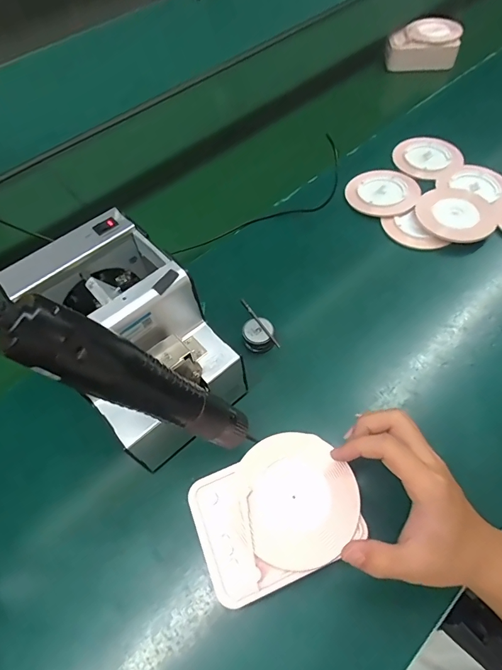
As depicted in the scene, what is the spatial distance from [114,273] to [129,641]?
31.6 centimetres

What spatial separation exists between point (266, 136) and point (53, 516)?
0.579 m

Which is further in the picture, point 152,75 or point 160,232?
point 152,75

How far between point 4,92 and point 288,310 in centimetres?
101.7

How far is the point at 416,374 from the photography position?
0.414 m

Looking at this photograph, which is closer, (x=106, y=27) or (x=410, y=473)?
(x=410, y=473)

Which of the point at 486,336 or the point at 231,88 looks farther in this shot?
the point at 231,88

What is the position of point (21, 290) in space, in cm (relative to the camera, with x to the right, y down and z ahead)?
(-19.0, -3.7, 32.2)

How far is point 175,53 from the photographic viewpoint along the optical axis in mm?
1011

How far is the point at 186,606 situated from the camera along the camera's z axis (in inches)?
12.64

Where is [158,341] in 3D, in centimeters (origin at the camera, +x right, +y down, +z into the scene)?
(-8.7, 0.6, 36.5)

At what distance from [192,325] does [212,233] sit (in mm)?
241

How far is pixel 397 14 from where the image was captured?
994mm

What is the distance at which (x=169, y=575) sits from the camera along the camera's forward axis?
0.337 m

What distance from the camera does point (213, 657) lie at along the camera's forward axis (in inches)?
12.06

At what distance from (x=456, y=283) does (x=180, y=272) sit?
337mm

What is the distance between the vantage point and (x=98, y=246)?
34.5cm

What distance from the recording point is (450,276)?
469 mm

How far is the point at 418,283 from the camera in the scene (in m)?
0.465

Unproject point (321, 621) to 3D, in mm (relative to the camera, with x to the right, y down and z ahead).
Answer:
(58, 237, 322)

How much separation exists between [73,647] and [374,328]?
41.2cm

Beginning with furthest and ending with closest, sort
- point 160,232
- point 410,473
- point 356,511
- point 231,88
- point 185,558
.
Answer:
point 231,88 > point 160,232 > point 185,558 > point 356,511 > point 410,473

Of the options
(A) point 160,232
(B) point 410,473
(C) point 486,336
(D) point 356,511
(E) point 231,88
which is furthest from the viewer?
(E) point 231,88
